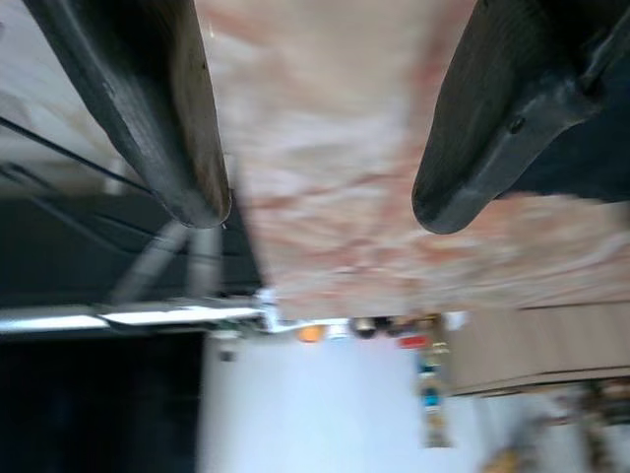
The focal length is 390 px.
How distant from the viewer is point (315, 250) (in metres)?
0.550

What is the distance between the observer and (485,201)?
82mm

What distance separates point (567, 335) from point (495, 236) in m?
0.633

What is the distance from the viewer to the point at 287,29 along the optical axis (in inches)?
8.08

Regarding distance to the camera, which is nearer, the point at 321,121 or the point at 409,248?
the point at 321,121

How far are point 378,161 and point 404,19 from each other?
13.8cm

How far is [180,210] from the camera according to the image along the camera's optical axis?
86mm

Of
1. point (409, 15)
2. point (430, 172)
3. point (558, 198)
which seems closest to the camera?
point (430, 172)

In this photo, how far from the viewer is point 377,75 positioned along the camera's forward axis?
23.5 cm

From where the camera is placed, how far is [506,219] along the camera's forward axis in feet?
1.487

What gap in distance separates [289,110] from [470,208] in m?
0.207

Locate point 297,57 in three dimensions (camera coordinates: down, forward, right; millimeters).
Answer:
(-106, 223, -9)

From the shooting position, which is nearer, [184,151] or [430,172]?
[184,151]

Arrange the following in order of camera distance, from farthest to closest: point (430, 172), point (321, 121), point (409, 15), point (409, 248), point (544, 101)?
1. point (409, 248)
2. point (321, 121)
3. point (409, 15)
4. point (430, 172)
5. point (544, 101)

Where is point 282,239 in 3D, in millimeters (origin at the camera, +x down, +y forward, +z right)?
(-5, 508, -41)

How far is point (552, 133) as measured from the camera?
6.2 centimetres

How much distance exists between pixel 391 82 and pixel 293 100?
0.063 m

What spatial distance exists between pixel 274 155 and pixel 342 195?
0.094 meters

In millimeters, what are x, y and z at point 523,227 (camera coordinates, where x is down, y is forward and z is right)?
(-20, 479, 256)

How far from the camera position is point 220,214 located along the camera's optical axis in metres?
0.097

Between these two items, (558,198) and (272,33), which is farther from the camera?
(558,198)

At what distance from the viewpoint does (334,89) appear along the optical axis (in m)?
0.248
